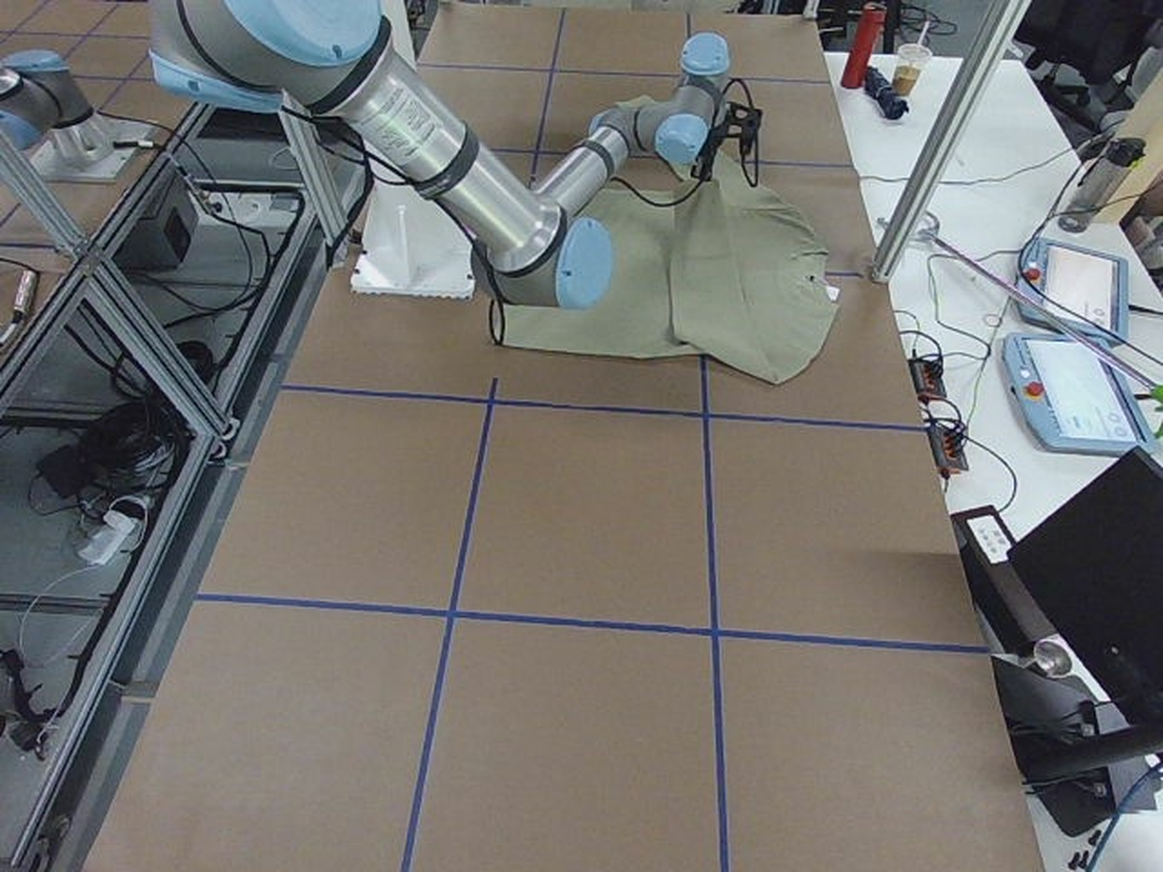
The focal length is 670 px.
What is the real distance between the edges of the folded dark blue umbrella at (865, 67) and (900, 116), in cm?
23.6
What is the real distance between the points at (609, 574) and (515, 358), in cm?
47.9
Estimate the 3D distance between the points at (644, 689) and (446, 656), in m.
0.291
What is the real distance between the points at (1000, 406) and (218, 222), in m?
2.688
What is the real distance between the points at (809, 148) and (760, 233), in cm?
39.0
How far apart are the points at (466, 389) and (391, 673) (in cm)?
52.2
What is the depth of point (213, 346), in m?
2.271
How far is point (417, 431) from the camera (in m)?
1.214
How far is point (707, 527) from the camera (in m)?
1.107
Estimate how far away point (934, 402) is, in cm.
136.9
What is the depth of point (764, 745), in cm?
91.4
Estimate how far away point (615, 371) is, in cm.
130.0
